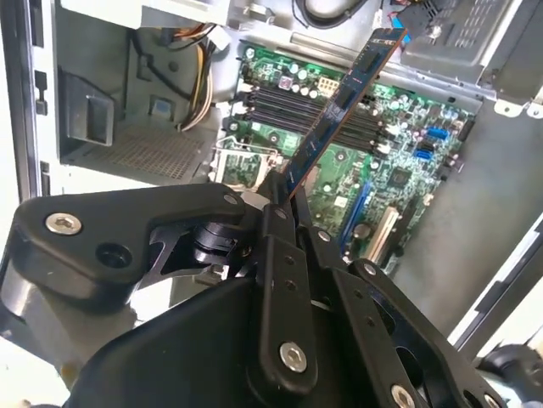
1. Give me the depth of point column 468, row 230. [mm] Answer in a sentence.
In this image, the depth of point column 468, row 230 is roughly 320 mm.
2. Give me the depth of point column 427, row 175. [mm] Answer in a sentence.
In this image, the depth of point column 427, row 175 is roughly 370 mm.
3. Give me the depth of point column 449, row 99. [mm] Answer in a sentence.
In this image, the depth of point column 449, row 99 is roughly 341 mm.
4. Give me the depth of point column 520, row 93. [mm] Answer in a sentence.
In this image, the depth of point column 520, row 93 is roughly 197 mm.
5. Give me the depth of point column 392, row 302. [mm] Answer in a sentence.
In this image, the depth of point column 392, row 302 is roughly 102 mm.
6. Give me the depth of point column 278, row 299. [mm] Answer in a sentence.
In this image, the depth of point column 278, row 299 is roughly 75 mm.
